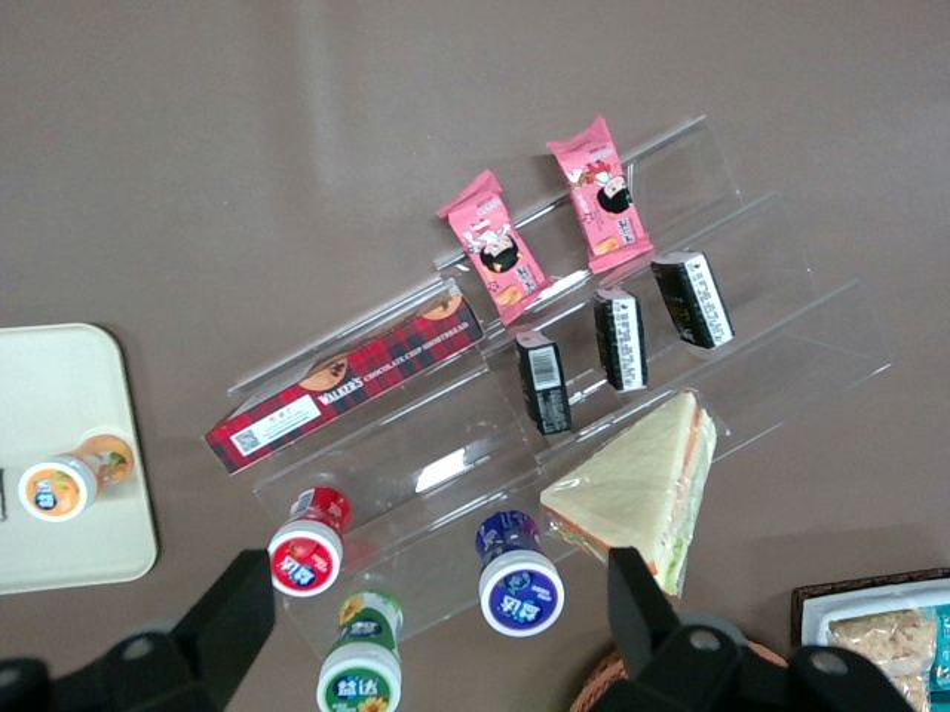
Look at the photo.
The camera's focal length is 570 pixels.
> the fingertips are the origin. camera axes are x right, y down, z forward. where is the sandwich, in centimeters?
(11.2, 4.0, 22.8)
